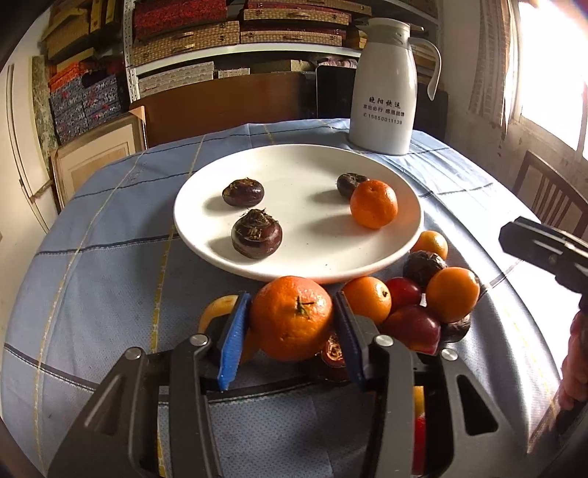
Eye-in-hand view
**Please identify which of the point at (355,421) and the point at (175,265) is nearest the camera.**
The point at (355,421) sits closer.

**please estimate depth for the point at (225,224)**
I'd estimate 0.221 meters.

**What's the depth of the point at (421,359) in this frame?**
0.070 meters, roughly.

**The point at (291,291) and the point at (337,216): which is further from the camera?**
Looks like the point at (337,216).

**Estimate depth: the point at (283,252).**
About 0.189 meters.

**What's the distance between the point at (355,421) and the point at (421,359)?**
I get 0.068 meters.

